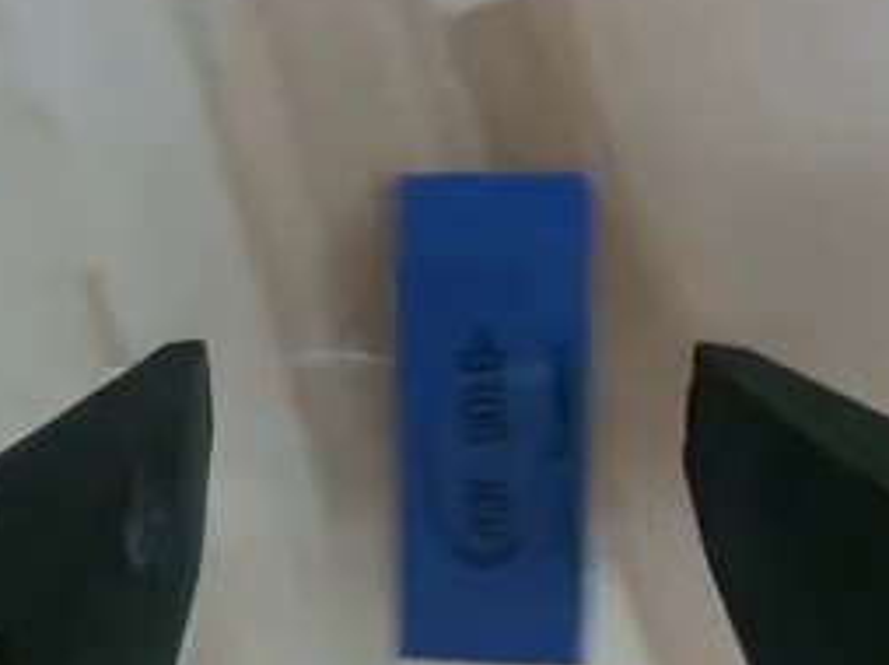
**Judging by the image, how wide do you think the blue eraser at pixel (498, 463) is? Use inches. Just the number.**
0.7

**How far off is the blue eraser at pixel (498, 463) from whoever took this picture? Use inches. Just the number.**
4.1

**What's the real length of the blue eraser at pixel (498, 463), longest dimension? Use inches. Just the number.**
1.8

